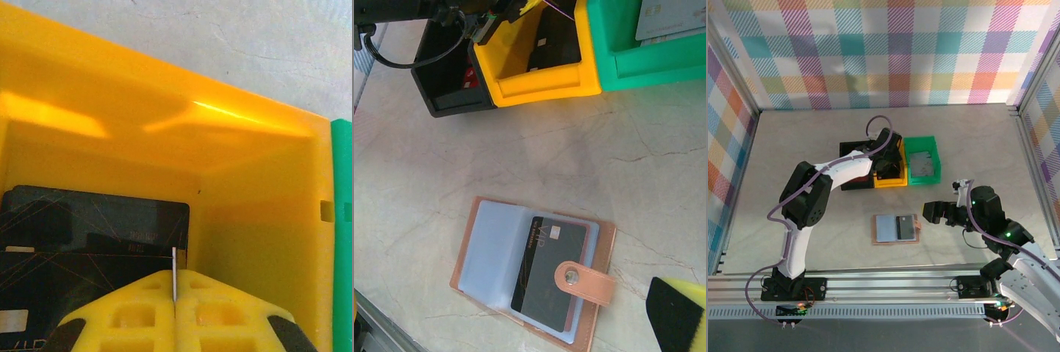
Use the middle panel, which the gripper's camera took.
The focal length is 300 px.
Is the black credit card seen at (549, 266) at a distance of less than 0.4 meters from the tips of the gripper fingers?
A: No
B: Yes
B
